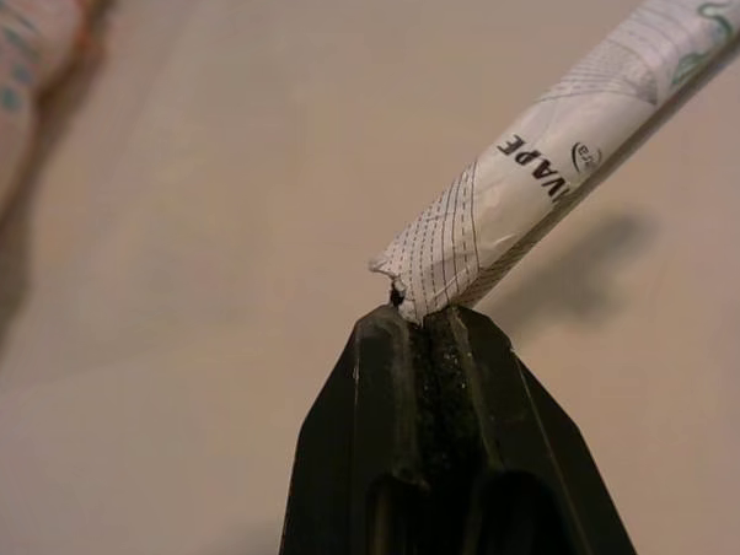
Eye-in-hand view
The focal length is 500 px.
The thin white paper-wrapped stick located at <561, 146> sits 9 centimetres from the camera.
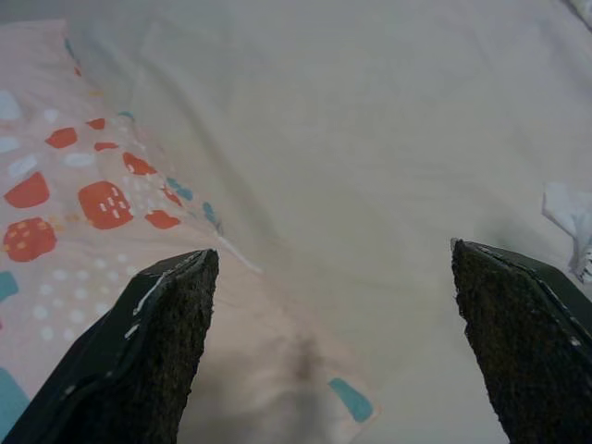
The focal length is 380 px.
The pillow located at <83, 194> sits 27 centimetres from the camera.
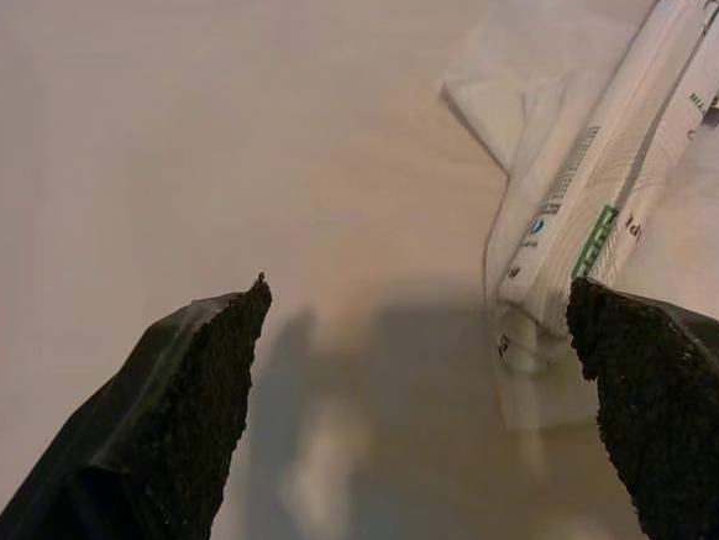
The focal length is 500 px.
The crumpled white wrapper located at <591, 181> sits 12 centimetres from the camera.
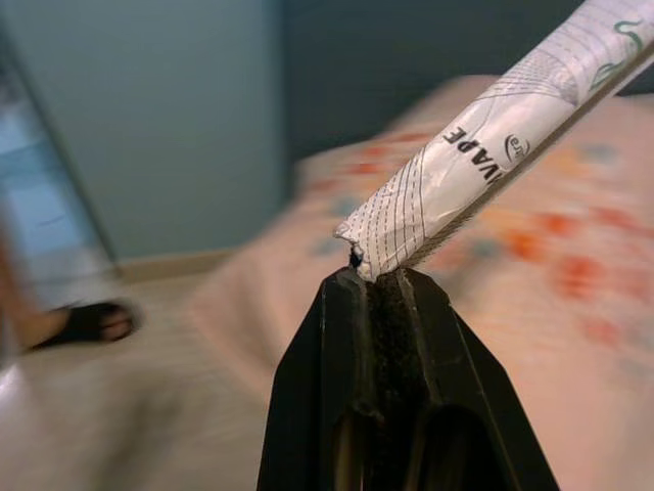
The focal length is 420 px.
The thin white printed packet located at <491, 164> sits 10 centimetres from the camera.
